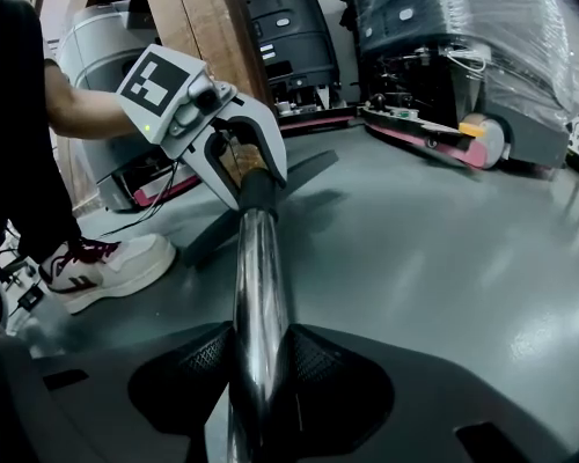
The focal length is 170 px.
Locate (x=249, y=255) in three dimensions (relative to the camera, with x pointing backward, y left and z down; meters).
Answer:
(-0.114, 0.027, 0.016)

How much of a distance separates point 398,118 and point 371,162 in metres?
0.18

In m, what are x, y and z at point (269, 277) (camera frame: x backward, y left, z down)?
(-0.107, 0.012, 0.029)

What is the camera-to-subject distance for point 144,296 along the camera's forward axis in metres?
0.19

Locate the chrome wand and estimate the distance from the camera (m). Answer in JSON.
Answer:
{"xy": [258, 286], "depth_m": 0.102}

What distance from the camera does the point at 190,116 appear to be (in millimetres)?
140

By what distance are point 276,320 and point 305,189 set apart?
294 millimetres

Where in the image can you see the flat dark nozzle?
(301, 166)

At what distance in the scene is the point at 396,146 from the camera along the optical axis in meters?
0.51

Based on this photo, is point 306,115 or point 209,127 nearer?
point 209,127

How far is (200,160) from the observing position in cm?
16.4

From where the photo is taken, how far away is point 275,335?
8.5cm

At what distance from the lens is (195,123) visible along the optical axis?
0.15 m

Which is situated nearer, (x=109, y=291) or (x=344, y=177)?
(x=109, y=291)

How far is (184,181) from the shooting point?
18.57 inches

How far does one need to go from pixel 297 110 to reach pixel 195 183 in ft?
2.00

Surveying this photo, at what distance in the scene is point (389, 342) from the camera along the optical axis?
12.5 cm

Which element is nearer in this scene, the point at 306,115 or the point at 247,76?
the point at 247,76

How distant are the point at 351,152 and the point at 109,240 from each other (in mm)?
773
